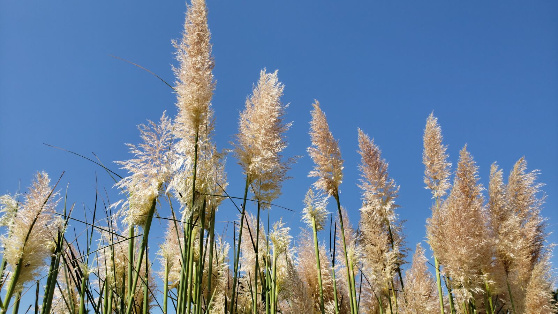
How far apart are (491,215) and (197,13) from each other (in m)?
4.80

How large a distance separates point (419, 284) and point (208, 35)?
9.24ft

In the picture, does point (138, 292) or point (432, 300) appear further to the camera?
point (432, 300)

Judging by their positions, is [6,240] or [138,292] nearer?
[6,240]

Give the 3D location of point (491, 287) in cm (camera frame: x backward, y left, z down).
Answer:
(-409, -262, 161)

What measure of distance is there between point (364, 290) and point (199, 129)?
9.26ft

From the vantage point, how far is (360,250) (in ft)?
11.7

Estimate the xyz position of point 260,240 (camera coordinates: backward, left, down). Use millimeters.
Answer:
(-3350, 185, 839)

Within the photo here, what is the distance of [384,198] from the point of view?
408 centimetres

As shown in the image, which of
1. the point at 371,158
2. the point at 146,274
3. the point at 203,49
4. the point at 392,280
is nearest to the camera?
the point at 146,274

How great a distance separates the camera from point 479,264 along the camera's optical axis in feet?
13.0

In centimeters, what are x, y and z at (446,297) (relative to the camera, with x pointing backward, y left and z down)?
(-440, -223, 186)

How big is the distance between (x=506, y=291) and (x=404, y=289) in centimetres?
264

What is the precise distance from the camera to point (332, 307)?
329 centimetres

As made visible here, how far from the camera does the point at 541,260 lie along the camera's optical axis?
15.2 ft

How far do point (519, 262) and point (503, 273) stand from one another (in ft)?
1.01

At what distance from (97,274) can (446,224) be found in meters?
3.48

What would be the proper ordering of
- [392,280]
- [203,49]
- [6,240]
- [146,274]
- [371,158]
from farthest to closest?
[371,158], [392,280], [203,49], [146,274], [6,240]

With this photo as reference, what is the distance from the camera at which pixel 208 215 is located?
2.40 metres

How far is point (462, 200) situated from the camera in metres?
3.88

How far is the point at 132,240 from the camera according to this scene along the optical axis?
173 centimetres

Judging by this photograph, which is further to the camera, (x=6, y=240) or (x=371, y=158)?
(x=371, y=158)

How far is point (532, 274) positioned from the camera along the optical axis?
4.36 metres
